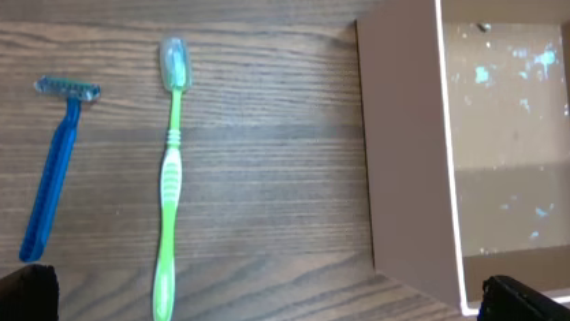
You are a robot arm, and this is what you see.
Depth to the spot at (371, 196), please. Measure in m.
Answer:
0.322m.
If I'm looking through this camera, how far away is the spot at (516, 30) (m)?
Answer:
0.359m.
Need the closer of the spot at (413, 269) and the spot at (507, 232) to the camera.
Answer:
The spot at (413, 269).
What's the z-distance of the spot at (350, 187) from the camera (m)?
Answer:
0.323m.
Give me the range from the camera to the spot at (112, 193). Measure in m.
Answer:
0.283m.
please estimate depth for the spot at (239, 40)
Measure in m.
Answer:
0.306m.
